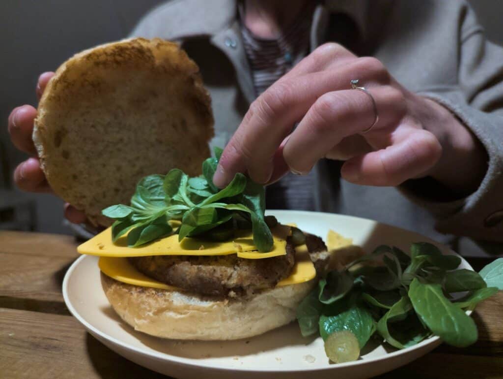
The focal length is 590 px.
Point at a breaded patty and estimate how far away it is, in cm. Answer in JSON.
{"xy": [223, 271], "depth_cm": 27.8}
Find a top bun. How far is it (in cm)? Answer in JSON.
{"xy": [121, 121], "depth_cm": 38.3}
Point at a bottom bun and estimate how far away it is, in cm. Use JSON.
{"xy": [204, 310], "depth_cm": 27.3}
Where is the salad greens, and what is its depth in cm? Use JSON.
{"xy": [192, 208], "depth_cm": 28.2}
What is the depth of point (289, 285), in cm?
28.6
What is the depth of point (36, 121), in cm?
34.0
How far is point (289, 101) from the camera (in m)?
0.286
